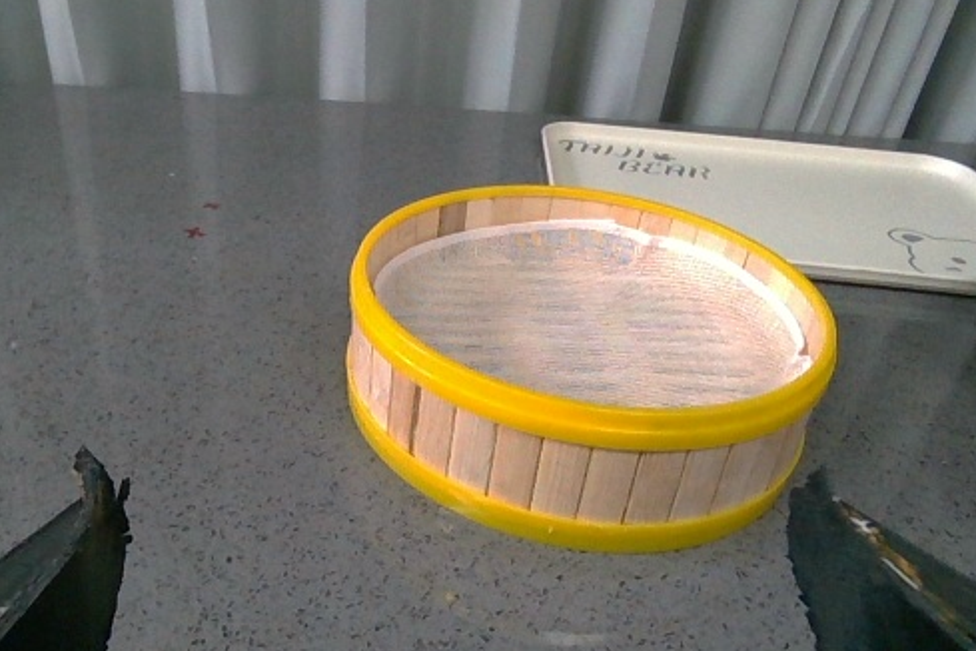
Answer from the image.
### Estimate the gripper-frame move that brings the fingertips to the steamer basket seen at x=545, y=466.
right: 5.3cm, down: 11.5cm, forward: 15.5cm

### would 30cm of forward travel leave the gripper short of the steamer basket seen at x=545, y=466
no

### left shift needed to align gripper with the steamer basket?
no

